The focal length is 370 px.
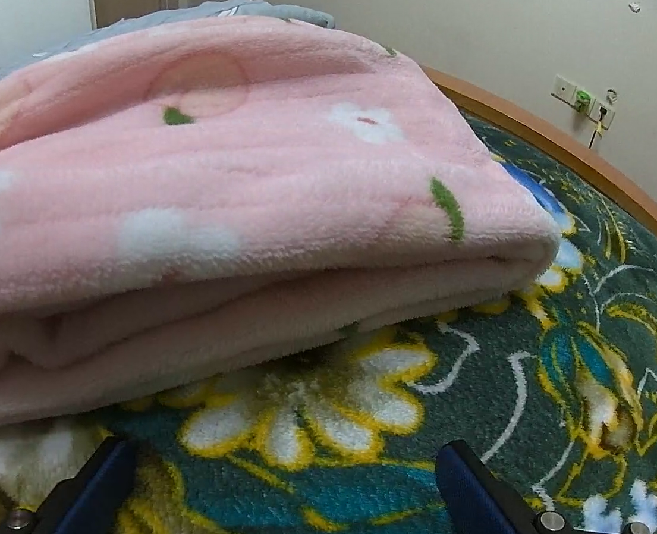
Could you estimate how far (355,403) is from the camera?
9.9cm

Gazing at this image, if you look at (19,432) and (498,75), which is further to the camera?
(498,75)

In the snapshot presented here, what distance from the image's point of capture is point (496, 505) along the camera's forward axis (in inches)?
2.50

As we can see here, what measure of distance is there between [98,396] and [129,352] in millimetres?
16

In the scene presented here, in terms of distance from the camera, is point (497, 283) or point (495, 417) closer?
point (495, 417)

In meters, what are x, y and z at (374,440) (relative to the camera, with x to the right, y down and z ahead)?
(0.013, 0.046, 0.091)

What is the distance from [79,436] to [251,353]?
5.7cm

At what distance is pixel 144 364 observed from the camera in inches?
3.27

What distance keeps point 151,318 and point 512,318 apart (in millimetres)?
126

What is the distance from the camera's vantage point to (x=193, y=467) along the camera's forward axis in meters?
0.079

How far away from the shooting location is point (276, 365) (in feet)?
0.343

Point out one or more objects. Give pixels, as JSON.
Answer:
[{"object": "wall socket", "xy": [584, 101]}]

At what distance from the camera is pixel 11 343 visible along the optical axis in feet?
0.218

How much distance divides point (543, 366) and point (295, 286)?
0.096 meters

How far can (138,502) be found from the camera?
0.227ft

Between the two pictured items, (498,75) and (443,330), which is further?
(498,75)

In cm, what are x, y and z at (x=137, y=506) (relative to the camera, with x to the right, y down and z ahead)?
(-4.7, 5.9, 6.8)

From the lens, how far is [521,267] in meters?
0.125
